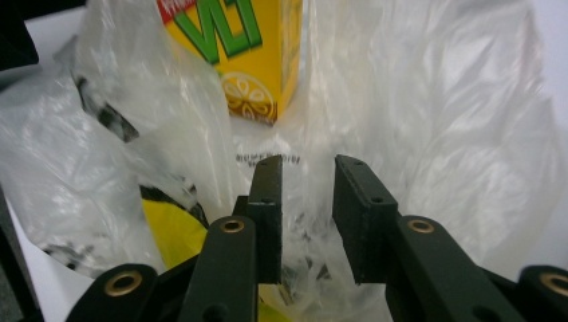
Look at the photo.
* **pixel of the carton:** (235, 47)
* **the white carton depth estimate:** Can't see any white carton.
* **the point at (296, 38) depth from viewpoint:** 16.2 centimetres.
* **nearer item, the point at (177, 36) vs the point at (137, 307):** The point at (137, 307).
